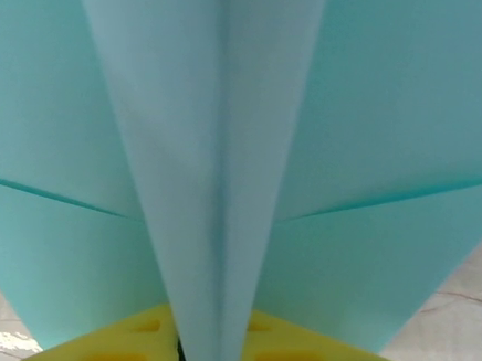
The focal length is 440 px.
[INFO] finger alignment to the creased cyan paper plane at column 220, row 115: 0.1 inches to the right, then 1.9 inches up
